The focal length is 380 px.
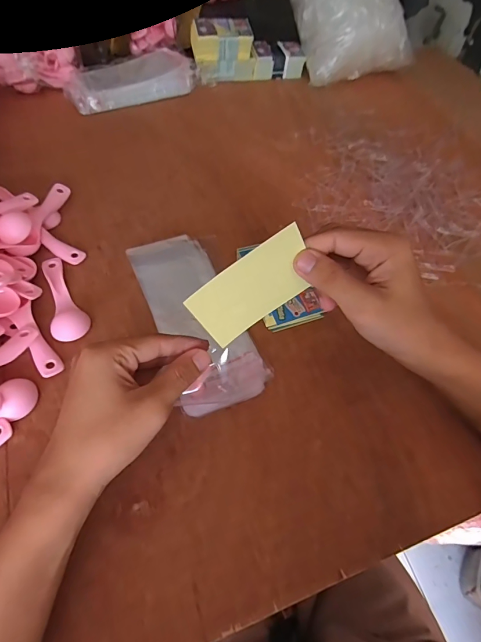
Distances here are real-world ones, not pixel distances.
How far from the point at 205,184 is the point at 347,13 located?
1.411 feet

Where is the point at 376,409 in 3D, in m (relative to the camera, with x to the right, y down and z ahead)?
(0.127, 0.083, 0.354)

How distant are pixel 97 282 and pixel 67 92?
416 millimetres

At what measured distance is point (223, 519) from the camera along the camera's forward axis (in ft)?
0.971

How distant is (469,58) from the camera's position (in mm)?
1410

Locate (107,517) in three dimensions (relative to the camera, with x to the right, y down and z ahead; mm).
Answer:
(-101, 149, 289)

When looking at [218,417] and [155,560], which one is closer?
[155,560]

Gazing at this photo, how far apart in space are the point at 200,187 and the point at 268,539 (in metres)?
0.423

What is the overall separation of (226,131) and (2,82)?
370 millimetres

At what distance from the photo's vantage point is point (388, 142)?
24.62 inches

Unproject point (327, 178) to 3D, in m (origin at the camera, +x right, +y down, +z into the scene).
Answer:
(0.128, -0.210, 0.559)

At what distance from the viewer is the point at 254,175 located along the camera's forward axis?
545 millimetres

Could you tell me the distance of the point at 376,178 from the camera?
1.846 feet

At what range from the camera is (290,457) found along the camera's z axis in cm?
32.6

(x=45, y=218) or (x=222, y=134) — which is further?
(x=222, y=134)

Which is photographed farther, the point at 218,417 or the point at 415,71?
the point at 415,71

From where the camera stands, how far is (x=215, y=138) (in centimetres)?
58.9

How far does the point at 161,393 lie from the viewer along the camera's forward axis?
10.03 inches

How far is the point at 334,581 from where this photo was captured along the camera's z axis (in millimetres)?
281

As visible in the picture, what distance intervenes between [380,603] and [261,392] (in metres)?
0.360

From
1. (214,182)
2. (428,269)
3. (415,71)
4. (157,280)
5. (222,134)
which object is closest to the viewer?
(157,280)

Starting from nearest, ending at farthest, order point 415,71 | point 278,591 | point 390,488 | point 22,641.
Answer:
point 22,641 → point 278,591 → point 390,488 → point 415,71

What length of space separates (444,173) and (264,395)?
47.7 cm
